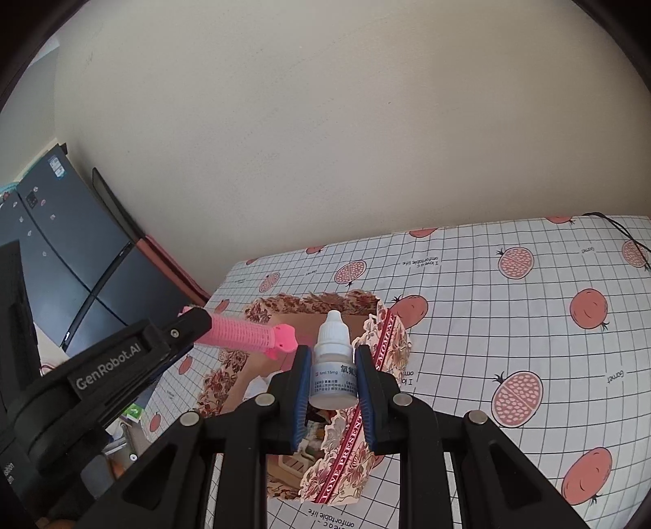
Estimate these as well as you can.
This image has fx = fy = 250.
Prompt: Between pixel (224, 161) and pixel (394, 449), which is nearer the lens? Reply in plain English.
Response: Looks like pixel (394, 449).

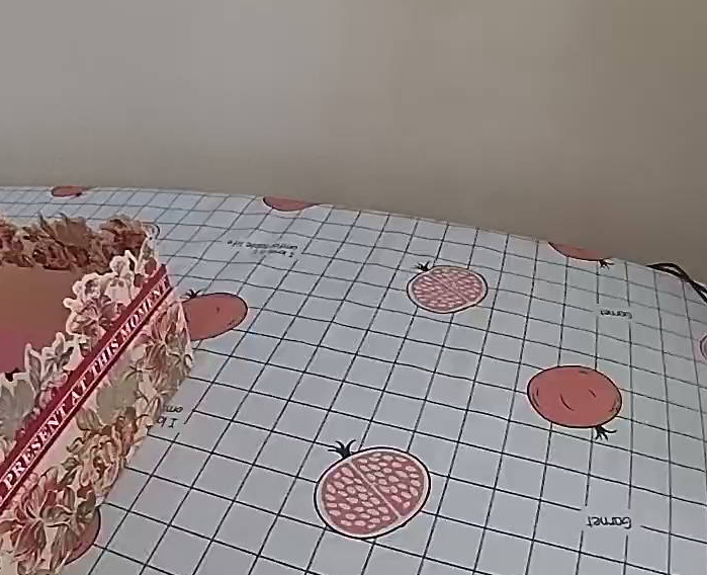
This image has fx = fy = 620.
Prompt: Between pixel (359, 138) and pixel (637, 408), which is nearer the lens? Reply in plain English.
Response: Looks like pixel (637, 408).

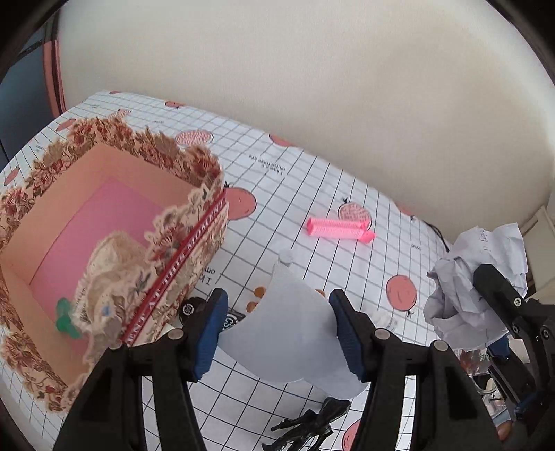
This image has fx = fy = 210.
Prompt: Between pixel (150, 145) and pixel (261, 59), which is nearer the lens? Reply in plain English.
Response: Looks like pixel (150, 145).

